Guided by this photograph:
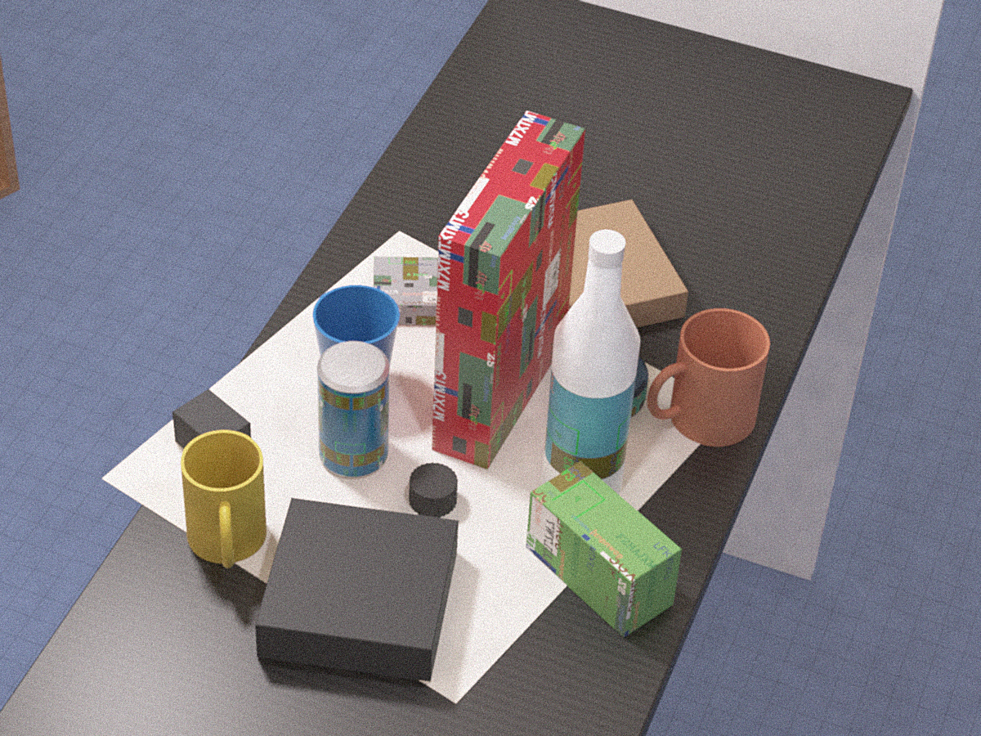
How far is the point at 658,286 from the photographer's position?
2197mm

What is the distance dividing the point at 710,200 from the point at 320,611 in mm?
726

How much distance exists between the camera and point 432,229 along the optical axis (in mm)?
2300

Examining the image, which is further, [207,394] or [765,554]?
[765,554]

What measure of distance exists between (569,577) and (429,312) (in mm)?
359

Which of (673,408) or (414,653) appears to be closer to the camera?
(414,653)

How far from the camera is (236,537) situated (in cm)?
194.5

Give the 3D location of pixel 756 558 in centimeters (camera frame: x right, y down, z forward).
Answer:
(38.4, 27.4, 314.3)

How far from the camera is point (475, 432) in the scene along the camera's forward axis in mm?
2031

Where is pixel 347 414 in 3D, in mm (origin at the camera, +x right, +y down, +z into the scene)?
(-130, 42, 1980)

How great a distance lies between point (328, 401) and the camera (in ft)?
6.495

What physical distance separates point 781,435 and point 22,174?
1.456m

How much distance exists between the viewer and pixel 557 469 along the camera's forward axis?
200.6 cm

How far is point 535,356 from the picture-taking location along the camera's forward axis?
82.39 inches

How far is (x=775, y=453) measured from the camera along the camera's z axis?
2986 mm

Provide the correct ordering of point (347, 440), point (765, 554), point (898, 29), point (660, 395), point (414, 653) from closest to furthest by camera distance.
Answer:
point (414, 653) → point (347, 440) → point (660, 395) → point (898, 29) → point (765, 554)

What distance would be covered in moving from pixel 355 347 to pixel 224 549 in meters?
0.228

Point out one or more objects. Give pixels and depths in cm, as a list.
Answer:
- box (358, 590): 189.3 cm
- mug (224, 512): 189.6 cm
